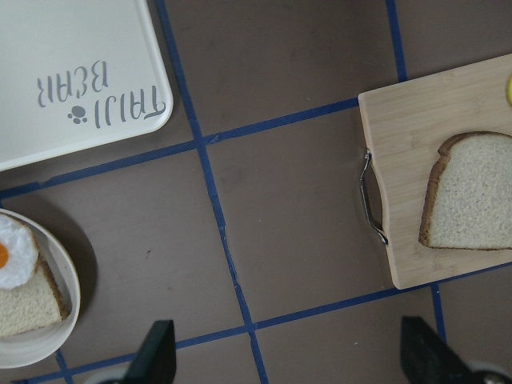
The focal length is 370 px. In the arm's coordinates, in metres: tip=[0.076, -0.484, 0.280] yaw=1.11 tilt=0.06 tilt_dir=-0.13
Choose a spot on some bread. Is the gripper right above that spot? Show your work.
Bread: at (468, 198)
Where the gripper would land: (264, 207)
Error right in the image ≈ 0.233 m
Error up in the image ≈ 0.010 m
Image right, in the arm's axes = (cos(yaw), sin(yaw)) = (cos(1.11), sin(1.11)) = (0.445, 0.896)
Image up, in the arm's axes = (-sin(yaw), cos(yaw)) = (-0.896, 0.445)
Move = error right × image right + error up × image up = 0.233 × (0.445, 0.896) + 0.010 × (-0.896, 0.445) = (0.095, 0.213) m
Target = tip + move = (0.076, -0.484) + (0.095, 0.213) = (0.171, -0.271) m
Length of the move = √(0.095² + 0.213²) = 0.233 m
Lined up (within 0.02 m)? 0.233 ≥ 0.02, so no
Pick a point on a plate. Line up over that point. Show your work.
Plate: at (22, 350)
Where the gripper would land: (264, 207)
Error right in the image ≈ -0.298 m
Error up in the image ≈ -0.171 m
Image right, in the arm's axes = (cos(yaw), sin(yaw)) = (cos(1.11), sin(1.11)) = (0.445, 0.896)
Image up, in the arm's axes = (-sin(yaw), cos(yaw)) = (-0.896, 0.445)
Move = error right × image right + error up × image up = -0.298 × (0.445, 0.896) + (-0.171) × (-0.896, 0.445) = (0.021, -0.343) m
Target = tip + move = (0.076, -0.484) + (0.021, -0.343) = (0.097, -0.827) m
Length of the move = √(0.021² + (-0.343)²) = 0.344 m
Already lined up (within 0.02 m)? 0.344 ≥ 0.02, so no
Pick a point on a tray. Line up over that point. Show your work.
Tray: at (86, 83)
Where the gripper would land: (264, 207)
Error right in the image ≈ -0.191 m
Error up in the image ≈ 0.141 m
Image right, in the arm's axes = (cos(yaw), sin(yaw)) = (cos(1.11), sin(1.11)) = (0.445, 0.896)
Image up, in the arm's axes = (-sin(yaw), cos(yaw)) = (-0.896, 0.445)
Move = error right × image right + error up × image up = -0.191 × (0.445, 0.896) + 0.141 × (-0.896, 0.445) = (-0.211, -0.108) m
Target = tip + move = (0.076, -0.484) + (-0.211, -0.108) = (-0.135, -0.592) m
Length of the move = √((-0.211)² + (-0.108)²) = 0.237 m
Already lined up (within 0.02 m)? 0.237 ≥ 0.02, so no
